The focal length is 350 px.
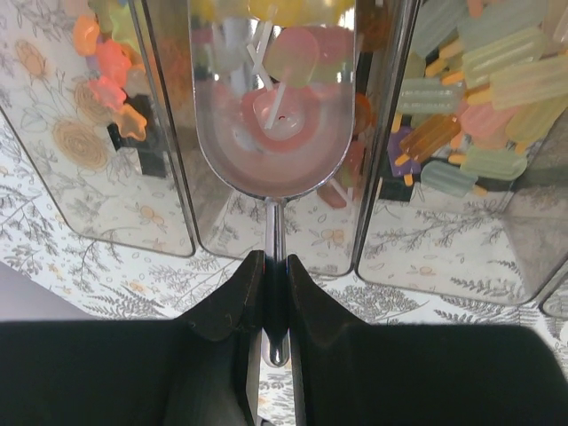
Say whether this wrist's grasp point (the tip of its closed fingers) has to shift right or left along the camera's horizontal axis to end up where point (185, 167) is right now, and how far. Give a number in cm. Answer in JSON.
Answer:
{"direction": "left", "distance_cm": 5.7}

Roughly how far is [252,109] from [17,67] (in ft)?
0.568

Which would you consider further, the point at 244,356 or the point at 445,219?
the point at 445,219

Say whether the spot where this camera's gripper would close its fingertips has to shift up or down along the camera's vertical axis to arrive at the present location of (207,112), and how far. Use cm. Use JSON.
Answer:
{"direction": "up", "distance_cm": 5.5}

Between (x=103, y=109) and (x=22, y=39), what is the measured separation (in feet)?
0.169

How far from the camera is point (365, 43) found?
0.145 metres

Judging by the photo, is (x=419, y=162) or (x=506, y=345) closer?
(x=506, y=345)

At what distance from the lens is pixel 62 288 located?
0.390 meters

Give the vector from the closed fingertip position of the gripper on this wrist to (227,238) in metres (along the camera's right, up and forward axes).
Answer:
(-0.036, 0.001, 0.113)

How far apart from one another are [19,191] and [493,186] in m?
0.343

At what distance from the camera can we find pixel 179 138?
20.8 cm

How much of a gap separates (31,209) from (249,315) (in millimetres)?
300

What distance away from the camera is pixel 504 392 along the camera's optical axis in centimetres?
3.0

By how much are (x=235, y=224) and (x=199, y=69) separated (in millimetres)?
144

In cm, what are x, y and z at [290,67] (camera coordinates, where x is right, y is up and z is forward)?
(0.5, 5.0, 11.7)

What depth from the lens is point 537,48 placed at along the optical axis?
0.127 metres

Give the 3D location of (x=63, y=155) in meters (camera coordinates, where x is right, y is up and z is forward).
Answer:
(-0.151, 0.043, 0.243)

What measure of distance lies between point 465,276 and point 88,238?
305 millimetres

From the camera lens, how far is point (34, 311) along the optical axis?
0.414 m

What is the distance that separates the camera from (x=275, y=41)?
11.4 cm

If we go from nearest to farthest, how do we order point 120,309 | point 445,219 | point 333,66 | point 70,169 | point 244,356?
1. point 244,356
2. point 333,66
3. point 445,219
4. point 70,169
5. point 120,309

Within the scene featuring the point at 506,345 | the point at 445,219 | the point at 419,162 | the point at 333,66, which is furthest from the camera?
the point at 445,219

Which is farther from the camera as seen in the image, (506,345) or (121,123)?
(121,123)

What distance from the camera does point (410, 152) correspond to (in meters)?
0.174

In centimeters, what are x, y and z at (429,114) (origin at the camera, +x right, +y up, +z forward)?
(6.9, 4.7, 15.8)

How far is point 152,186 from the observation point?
0.799ft

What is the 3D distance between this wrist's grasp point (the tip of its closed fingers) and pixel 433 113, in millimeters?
97
